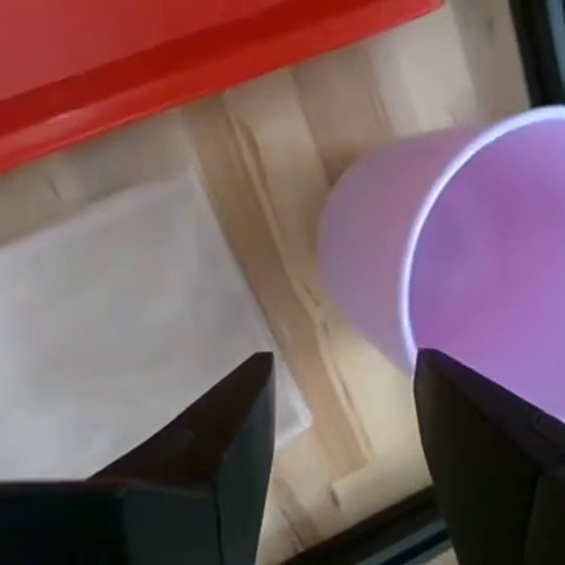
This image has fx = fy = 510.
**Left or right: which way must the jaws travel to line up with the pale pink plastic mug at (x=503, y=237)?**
right

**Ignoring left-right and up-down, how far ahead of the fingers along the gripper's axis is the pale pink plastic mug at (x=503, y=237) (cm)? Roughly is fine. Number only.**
10

